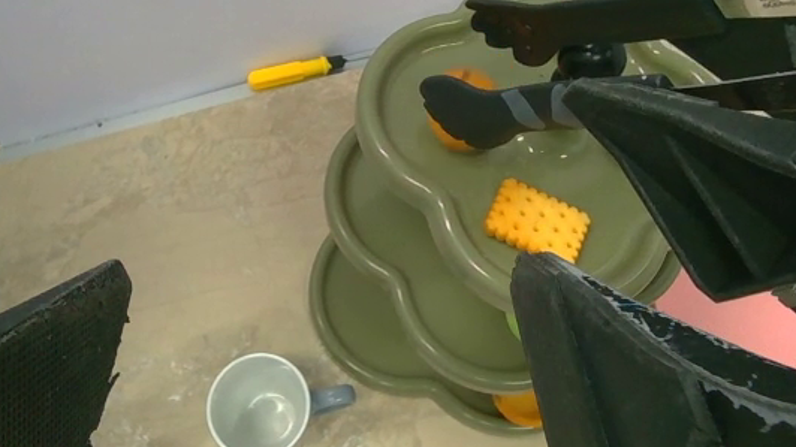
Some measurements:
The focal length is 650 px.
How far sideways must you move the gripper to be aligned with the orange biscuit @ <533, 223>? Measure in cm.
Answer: 9.0 cm to the right
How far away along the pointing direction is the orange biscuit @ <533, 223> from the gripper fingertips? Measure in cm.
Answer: 10.5 cm
